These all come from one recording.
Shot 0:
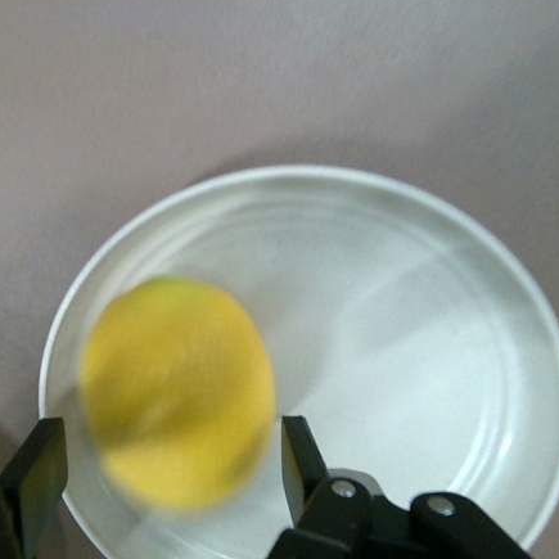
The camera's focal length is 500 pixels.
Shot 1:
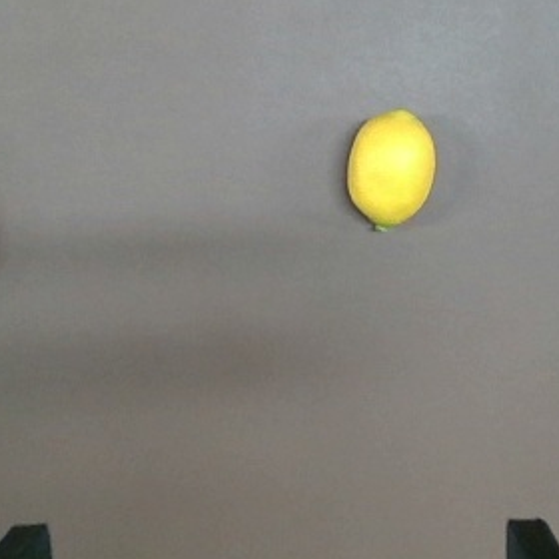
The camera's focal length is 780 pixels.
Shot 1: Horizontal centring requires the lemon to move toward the left.
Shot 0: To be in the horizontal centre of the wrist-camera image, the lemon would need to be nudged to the right.
